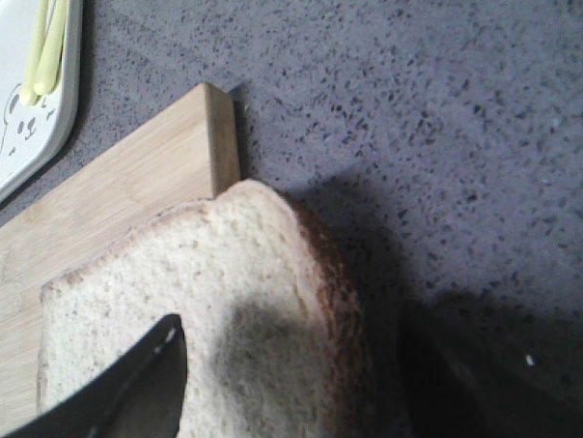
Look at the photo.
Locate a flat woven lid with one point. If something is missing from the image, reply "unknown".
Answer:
unknown
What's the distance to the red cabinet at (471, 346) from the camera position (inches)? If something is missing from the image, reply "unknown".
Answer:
unknown
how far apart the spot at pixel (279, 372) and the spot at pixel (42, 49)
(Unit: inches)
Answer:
About 13.4 inches.
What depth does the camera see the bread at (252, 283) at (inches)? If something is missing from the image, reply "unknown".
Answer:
Its depth is about 5.2 inches.
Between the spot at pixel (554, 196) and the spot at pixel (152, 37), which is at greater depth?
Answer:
The spot at pixel (152, 37).
